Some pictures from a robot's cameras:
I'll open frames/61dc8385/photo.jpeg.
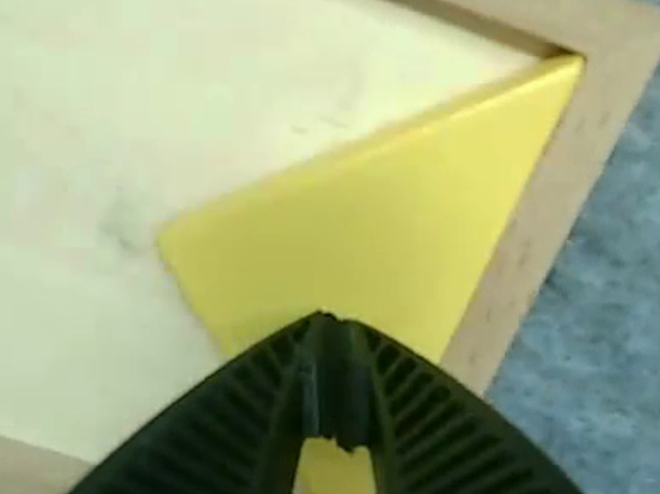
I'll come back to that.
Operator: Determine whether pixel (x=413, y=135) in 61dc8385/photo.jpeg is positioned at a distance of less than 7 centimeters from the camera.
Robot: No
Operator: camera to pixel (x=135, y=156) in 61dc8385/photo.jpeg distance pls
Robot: It's 12.1 centimeters away.
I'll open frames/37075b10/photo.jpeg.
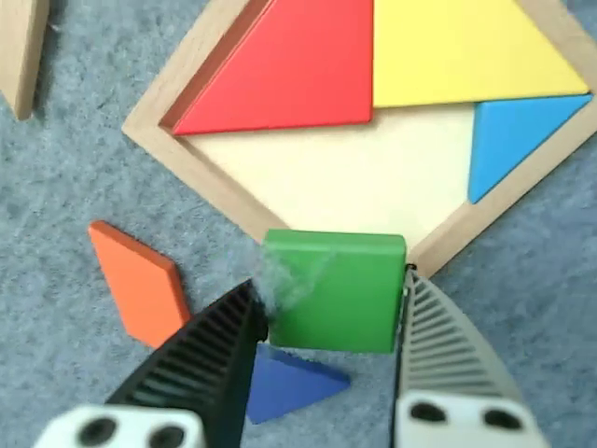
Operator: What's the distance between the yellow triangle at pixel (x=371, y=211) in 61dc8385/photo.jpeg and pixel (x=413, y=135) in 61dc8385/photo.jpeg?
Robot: Somewhere around 1.3 centimeters.
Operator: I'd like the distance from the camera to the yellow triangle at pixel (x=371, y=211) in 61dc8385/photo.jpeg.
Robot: 11.4 centimeters.
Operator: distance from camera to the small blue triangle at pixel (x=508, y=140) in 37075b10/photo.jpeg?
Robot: I'd say 13.9 centimeters.
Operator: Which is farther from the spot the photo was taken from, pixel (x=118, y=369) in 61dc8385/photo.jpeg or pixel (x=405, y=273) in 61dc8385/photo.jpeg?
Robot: Pixel (x=118, y=369) in 61dc8385/photo.jpeg, it's more distant.
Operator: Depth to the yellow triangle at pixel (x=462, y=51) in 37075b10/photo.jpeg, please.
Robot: Roughly 13.1 centimeters from the viewpoint.
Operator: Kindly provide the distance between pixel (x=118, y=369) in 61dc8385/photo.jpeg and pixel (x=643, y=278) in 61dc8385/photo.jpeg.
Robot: Approximately 9.0 centimeters.
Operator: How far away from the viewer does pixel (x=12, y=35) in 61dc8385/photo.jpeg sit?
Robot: I'd estimate 11.4 centimeters.
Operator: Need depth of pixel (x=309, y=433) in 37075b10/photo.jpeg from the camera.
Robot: 19.7 centimeters or so.
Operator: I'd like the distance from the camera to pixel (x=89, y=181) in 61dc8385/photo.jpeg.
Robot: Roughly 12.4 centimeters.
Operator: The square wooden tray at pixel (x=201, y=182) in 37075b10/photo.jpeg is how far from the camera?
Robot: Its depth is about 15.1 centimeters.
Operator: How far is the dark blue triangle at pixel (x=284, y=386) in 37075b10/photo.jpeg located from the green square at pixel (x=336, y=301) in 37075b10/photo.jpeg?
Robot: I get 7.0 centimeters.
